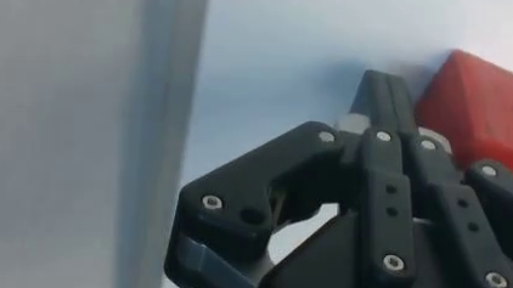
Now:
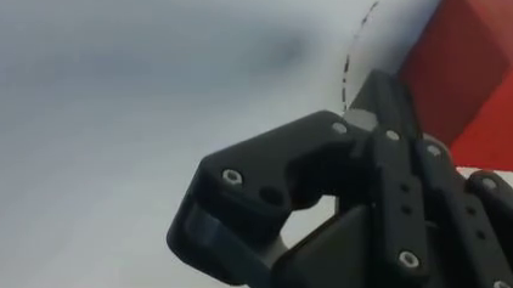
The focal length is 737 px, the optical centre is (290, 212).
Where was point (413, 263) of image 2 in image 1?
moved
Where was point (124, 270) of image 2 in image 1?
out of view
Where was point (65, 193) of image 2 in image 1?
hidden
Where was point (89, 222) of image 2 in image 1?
out of view
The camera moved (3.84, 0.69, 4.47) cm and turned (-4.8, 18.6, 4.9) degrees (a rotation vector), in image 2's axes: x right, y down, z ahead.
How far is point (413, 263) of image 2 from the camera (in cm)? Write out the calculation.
Same point in image 1: it moved, so can't triangulate
Estimated depth ≈ 14.3 cm
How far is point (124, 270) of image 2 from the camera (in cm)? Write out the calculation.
Same point in image 1: out of view, so can't triangulate
Estimated depth ≈ 38.4 cm
